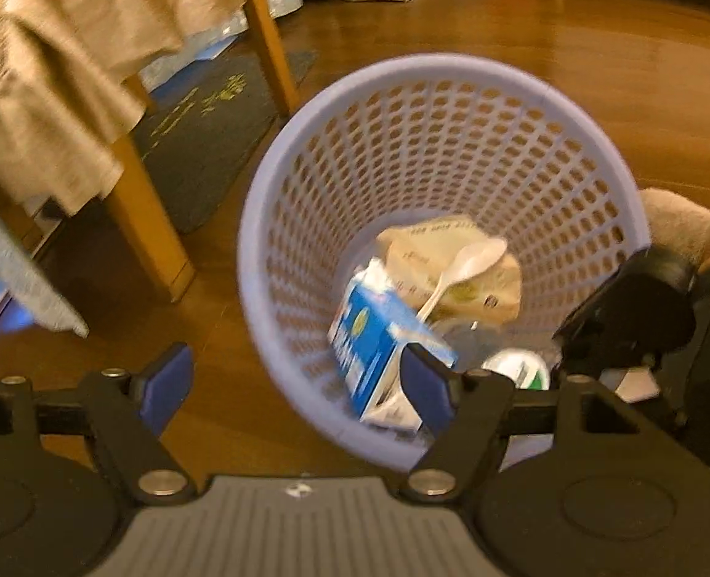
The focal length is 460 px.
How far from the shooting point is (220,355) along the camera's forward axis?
0.476 meters

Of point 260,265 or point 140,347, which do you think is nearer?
point 260,265

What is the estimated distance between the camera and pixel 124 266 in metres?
0.586

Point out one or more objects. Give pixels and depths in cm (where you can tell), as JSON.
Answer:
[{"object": "lilac mesh basket", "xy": [261, 217]}, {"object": "dark mat", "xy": [204, 144], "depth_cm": 74.9}, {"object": "tan cover", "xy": [94, 32], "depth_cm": 29.1}, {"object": "white spoon", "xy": [464, 268], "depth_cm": 32.4}, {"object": "blue milk carton", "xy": [377, 341]}]

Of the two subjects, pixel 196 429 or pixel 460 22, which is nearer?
pixel 196 429

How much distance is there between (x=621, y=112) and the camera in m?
0.671

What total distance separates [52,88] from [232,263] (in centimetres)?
34.3

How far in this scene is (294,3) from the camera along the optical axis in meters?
1.126

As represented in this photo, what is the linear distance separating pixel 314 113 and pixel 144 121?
77.3 cm

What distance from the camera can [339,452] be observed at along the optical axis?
1.299 ft

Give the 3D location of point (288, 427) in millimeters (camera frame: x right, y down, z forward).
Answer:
(-60, 131, 417)

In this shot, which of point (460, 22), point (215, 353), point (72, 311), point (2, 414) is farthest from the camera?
point (460, 22)

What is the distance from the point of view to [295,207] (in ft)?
0.900

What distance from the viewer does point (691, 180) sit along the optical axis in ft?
1.806

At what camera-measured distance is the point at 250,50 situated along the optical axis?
1.002m

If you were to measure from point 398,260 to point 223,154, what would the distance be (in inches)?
19.34

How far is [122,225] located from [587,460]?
47.7 cm

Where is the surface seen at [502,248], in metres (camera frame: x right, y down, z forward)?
(0.111, -0.028, 0.332)
